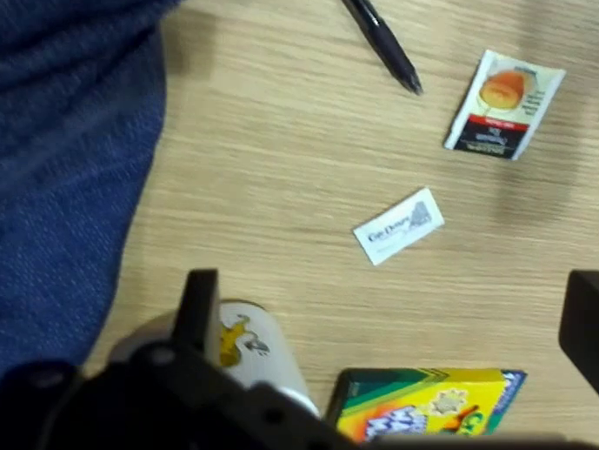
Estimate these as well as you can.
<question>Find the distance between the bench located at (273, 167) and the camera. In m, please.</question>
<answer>0.401</answer>
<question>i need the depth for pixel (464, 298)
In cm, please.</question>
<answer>50.5</answer>
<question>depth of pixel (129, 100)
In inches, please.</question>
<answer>12.9</answer>
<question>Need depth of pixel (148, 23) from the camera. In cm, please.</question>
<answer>28.3</answer>
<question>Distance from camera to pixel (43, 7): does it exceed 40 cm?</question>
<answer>No.</answer>
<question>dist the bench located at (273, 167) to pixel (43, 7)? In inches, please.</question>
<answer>6.9</answer>
